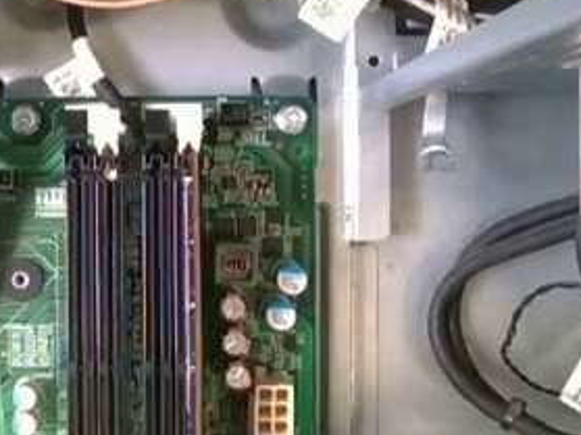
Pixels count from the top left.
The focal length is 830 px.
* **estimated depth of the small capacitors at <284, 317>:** 220 mm.
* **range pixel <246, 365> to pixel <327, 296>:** 35 mm.
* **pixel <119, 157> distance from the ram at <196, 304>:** 43 mm.
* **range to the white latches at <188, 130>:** 206 mm.
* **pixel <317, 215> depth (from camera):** 233 mm.
